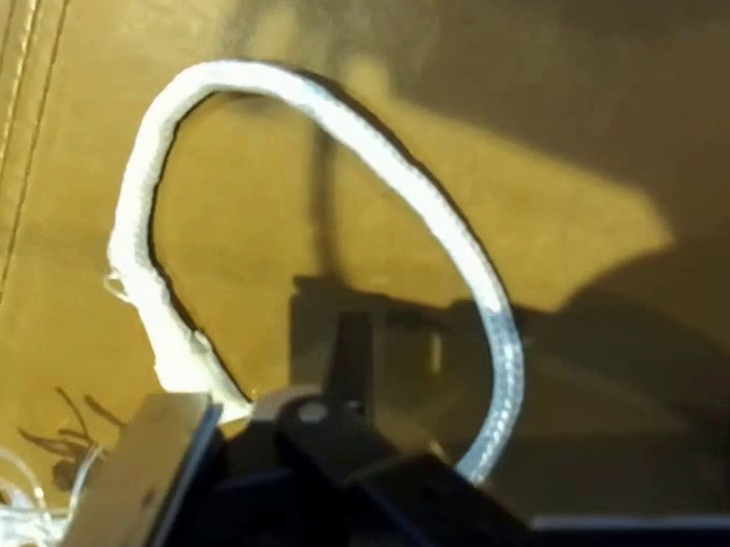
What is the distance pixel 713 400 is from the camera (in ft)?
0.525

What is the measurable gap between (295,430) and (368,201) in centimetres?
7.0

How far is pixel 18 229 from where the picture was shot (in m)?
0.193

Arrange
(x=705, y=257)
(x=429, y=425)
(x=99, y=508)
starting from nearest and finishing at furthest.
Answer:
(x=99, y=508) < (x=705, y=257) < (x=429, y=425)

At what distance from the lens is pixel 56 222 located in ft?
0.624

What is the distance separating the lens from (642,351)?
0.531 feet

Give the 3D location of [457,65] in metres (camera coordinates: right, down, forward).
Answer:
(0.019, -0.043, 0.160)

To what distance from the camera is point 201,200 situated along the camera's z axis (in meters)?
0.180

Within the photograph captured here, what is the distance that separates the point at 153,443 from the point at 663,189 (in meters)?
0.107

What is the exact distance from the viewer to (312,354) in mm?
180

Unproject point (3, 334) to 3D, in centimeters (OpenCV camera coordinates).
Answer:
(-8.8, 1.5, 20.0)

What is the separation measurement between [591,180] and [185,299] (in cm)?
9.5

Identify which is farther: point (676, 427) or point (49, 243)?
point (49, 243)

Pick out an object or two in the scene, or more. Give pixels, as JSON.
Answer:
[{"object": "thin white braided cord", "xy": [442, 215]}]

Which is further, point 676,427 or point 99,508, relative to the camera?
point 676,427

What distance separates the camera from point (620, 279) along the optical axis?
160mm

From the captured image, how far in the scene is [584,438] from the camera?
168 millimetres

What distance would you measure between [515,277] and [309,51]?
0.213 feet
